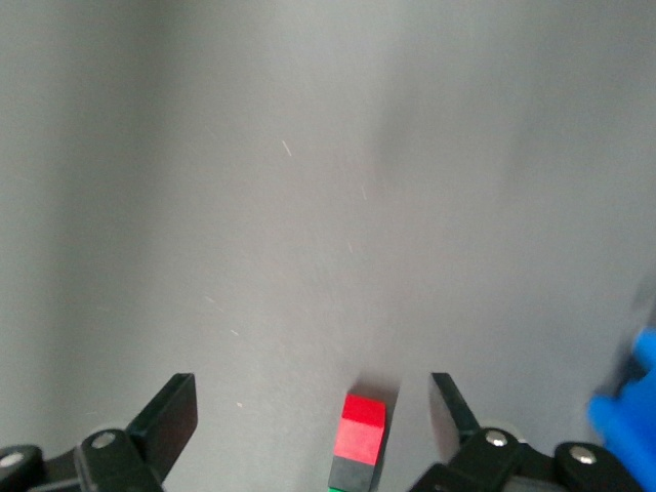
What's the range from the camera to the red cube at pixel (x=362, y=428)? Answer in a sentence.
The depth is 32.1 cm.
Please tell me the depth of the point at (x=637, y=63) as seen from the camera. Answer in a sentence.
It's about 26.2 cm away.
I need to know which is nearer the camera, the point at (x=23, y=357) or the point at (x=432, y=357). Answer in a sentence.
The point at (x=432, y=357) sits closer.
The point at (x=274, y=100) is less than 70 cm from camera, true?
Yes
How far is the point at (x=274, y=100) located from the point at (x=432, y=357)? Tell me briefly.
Approximately 23.9 cm.
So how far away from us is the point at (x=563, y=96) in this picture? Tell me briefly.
About 27.2 cm.
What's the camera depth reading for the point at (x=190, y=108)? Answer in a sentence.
It's 31.2 cm away.
